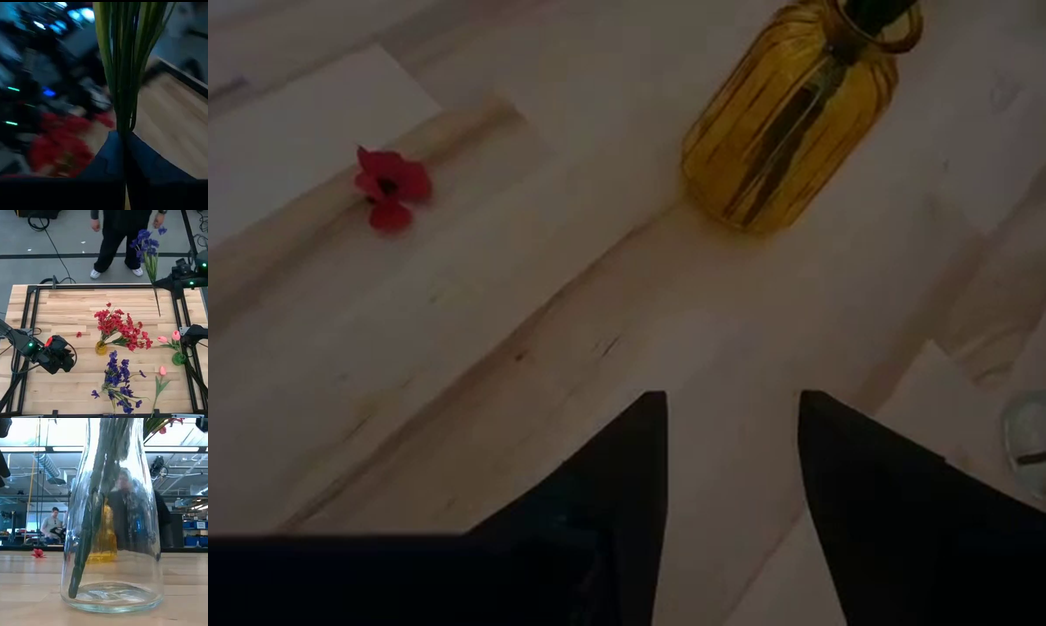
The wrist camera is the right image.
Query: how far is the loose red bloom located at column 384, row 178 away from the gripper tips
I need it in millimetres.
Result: I estimate 189 millimetres.
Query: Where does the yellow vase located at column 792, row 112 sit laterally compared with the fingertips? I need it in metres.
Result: I'd say 0.031 metres to the right.
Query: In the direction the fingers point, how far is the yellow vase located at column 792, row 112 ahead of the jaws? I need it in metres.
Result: The yellow vase located at column 792, row 112 is 0.130 metres ahead.
